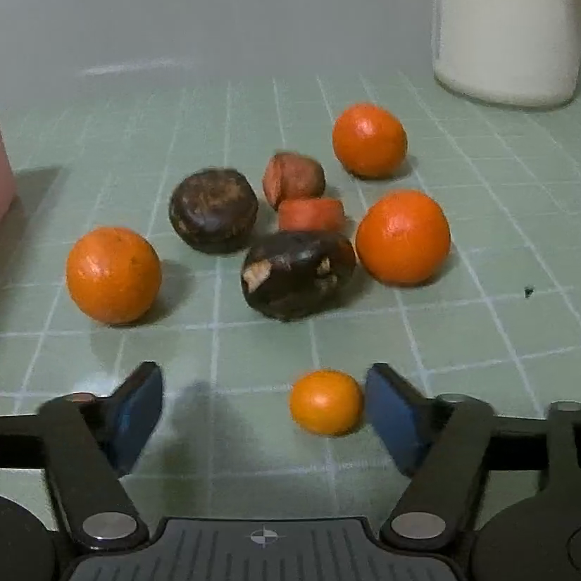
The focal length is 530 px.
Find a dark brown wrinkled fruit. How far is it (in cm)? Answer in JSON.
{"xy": [294, 273], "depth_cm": 18.3}
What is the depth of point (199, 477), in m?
0.148
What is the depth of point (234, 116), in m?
0.373
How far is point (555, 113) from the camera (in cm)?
35.1
